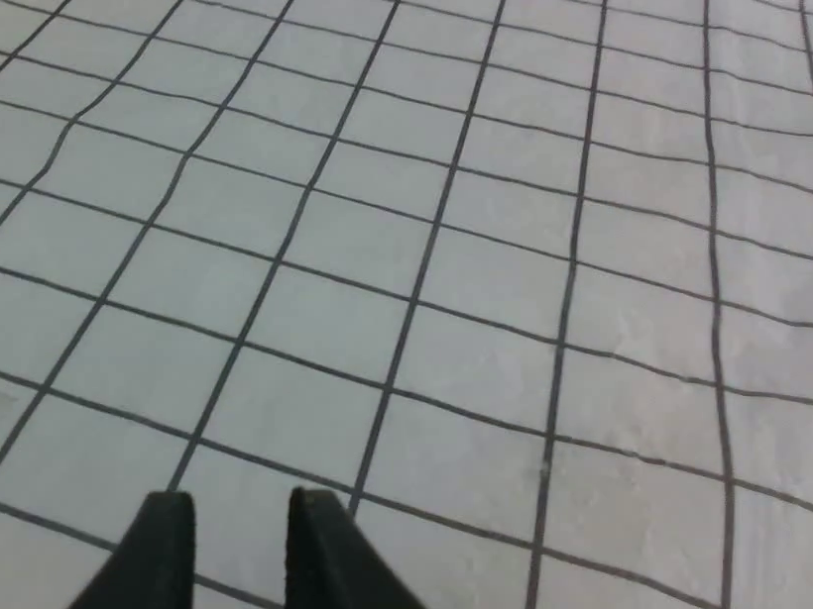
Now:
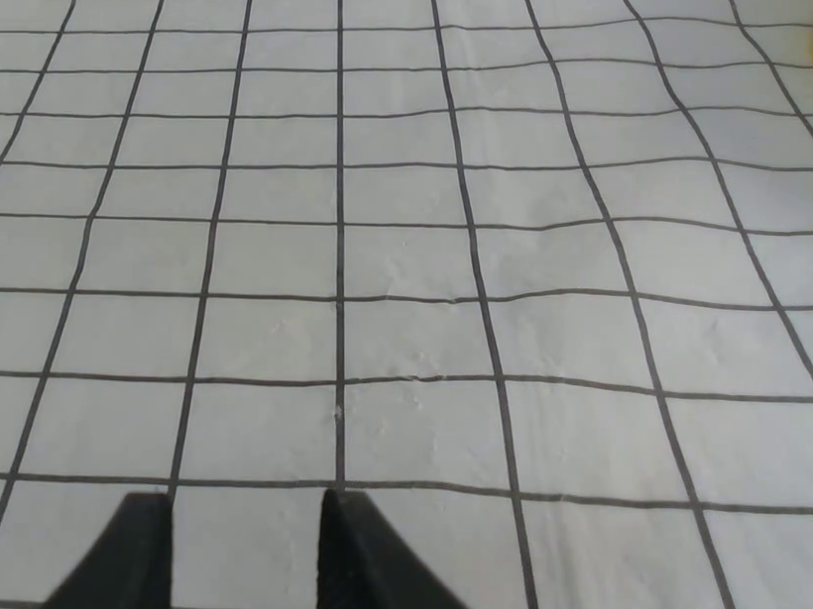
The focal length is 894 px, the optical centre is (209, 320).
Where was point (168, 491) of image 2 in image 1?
[351, 501]
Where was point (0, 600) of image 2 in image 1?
hidden
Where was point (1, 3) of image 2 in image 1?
out of view
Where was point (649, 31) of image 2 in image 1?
out of view
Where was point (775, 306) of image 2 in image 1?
out of view
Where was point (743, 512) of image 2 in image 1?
out of view
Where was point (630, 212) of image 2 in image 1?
out of view
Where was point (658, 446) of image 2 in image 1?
out of view
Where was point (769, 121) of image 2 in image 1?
out of view
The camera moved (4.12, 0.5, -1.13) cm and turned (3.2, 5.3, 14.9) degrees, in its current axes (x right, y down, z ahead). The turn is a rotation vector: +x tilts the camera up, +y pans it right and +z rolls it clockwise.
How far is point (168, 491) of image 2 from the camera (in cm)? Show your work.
Match in image 1: (351, 501)
Lens distortion: small
Without the rotation = (351, 501) rotated by (-3.2, -5.3, -14.9) degrees = (317, 518)
Shift in x = 317 - 168 = 149 px
Pixels from centre = 317 - 209 = 108 px
Depth = (focal length * move right - pixels from centre * move ahead) / shift = (894 * 4.12 - 108 * (-1.13)) / 149 = (3683.28 - (-122.04)) / 149 = 3805.32 / 149 = 25.5 cm
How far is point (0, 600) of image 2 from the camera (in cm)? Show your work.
Match in image 1: hidden, so can't triangulate
Depth by eye ~ 23.2 cm
